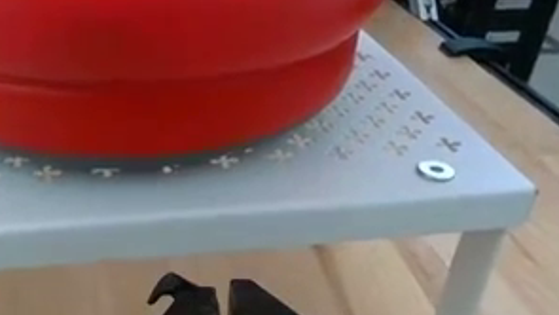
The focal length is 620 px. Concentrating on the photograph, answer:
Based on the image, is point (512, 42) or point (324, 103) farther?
point (512, 42)

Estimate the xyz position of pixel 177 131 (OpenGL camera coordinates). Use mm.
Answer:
(-25, 6, -147)

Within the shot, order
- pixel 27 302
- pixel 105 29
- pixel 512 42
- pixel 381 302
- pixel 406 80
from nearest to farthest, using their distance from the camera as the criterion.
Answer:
pixel 105 29 → pixel 406 80 → pixel 27 302 → pixel 381 302 → pixel 512 42

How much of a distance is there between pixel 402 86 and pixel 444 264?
0.169 metres

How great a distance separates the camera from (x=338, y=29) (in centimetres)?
15.1

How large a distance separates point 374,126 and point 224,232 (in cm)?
6.5

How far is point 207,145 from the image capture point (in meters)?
0.154

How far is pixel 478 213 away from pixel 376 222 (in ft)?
0.092

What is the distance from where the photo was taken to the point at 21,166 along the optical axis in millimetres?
156

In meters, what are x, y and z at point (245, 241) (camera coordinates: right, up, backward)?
(-0.009, -0.022, -0.157)

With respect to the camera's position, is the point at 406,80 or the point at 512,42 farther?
the point at 512,42

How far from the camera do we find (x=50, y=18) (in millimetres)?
113

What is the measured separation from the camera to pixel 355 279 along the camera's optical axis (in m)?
0.340

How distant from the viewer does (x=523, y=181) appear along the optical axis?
17.6cm

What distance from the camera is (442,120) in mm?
202

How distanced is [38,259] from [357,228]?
0.081 meters

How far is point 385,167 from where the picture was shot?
17.5 centimetres

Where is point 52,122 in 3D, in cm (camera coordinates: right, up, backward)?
(-5.4, 0.8, -13.9)

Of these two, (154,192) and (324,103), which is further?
(324,103)

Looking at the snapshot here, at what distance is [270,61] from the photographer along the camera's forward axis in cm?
14.2

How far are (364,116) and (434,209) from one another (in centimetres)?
4.3

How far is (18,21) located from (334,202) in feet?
0.287

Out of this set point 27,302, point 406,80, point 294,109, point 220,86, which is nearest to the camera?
point 220,86
